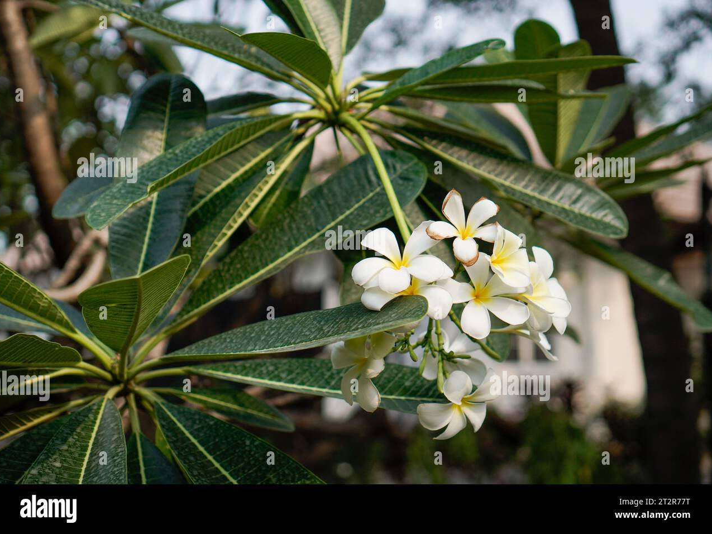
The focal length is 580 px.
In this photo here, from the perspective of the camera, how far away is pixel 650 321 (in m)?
1.99

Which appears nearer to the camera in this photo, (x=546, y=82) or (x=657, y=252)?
(x=546, y=82)

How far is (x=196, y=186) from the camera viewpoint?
3.04 ft

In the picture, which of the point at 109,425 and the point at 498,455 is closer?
the point at 109,425

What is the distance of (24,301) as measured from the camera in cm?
68

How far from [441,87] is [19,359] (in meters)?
0.70

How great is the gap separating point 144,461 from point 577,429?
16.2 ft

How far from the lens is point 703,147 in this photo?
5016 mm

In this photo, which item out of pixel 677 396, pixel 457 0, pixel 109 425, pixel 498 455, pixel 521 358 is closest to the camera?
pixel 109 425

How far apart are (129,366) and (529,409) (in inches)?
212

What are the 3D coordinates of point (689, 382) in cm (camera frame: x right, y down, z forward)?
(110, 38, 193)

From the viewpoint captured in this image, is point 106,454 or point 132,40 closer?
point 106,454

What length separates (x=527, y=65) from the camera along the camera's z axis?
784 mm

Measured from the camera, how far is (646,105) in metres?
2.87

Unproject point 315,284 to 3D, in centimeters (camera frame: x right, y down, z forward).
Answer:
(-50, 22, 725)

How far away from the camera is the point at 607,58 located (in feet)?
2.51

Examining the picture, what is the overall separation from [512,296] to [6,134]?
264 centimetres

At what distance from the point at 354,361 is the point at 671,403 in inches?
69.7

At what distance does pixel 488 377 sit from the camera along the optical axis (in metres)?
0.62

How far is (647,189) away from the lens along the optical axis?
4.36ft

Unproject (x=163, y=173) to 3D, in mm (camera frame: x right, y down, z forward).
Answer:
(-233, -113, 705)

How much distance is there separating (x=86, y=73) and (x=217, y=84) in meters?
0.55

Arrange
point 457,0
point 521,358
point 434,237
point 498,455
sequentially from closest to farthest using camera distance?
point 434,237, point 457,0, point 498,455, point 521,358
